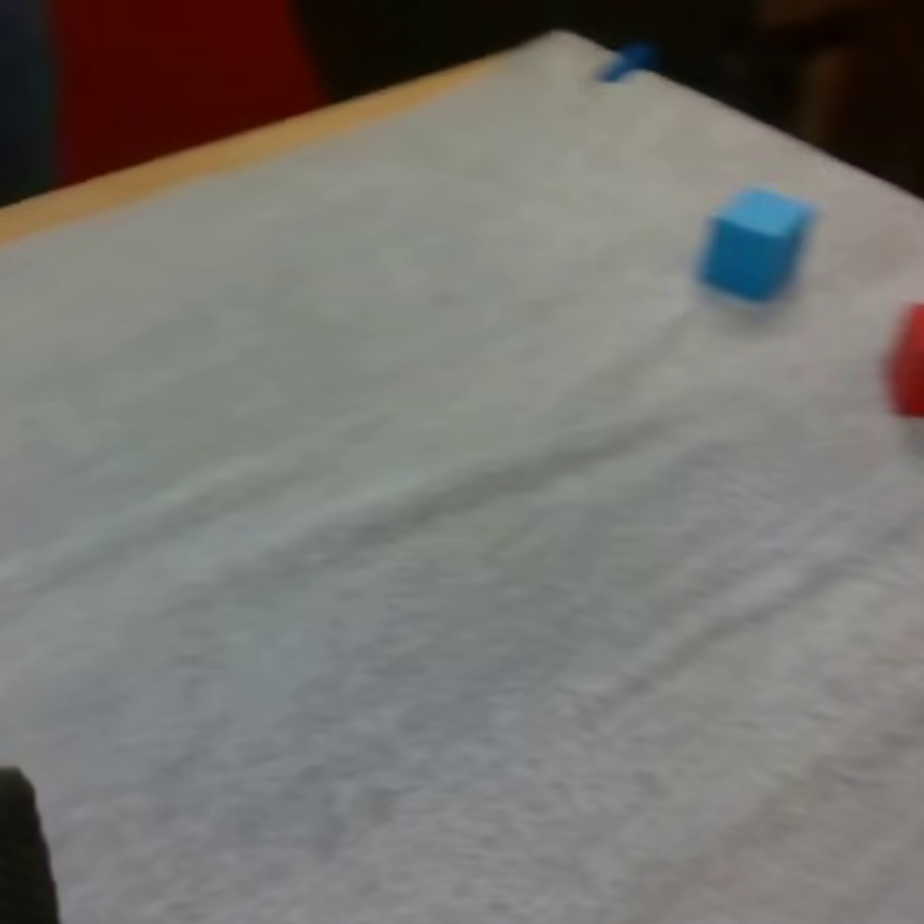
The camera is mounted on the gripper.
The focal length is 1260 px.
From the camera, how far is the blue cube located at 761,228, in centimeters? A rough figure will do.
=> The estimated depth of the blue cube located at 761,228 from the camera is 62 cm.
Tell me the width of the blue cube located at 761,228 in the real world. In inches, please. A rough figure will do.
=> The true width of the blue cube located at 761,228 is 2 in.
